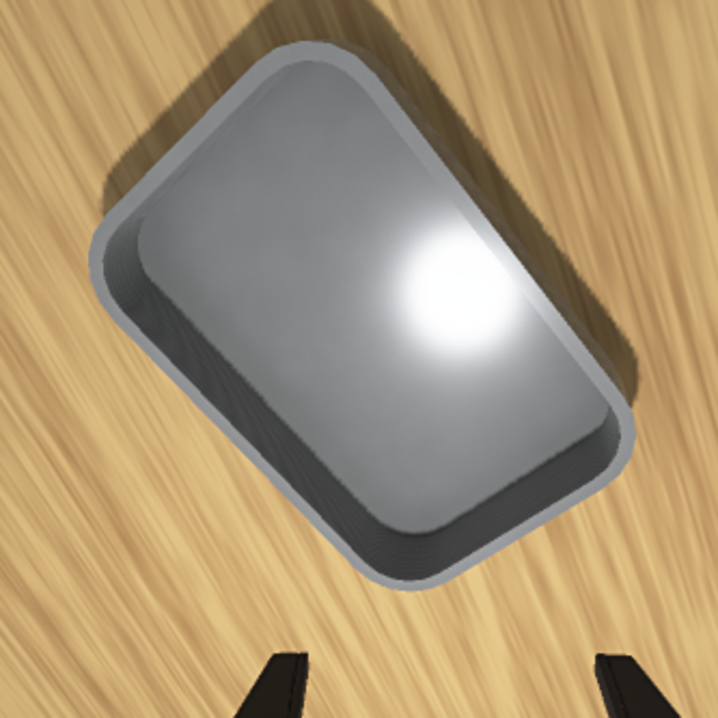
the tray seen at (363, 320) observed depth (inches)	15
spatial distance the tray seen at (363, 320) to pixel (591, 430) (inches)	5
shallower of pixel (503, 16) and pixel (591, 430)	pixel (503, 16)
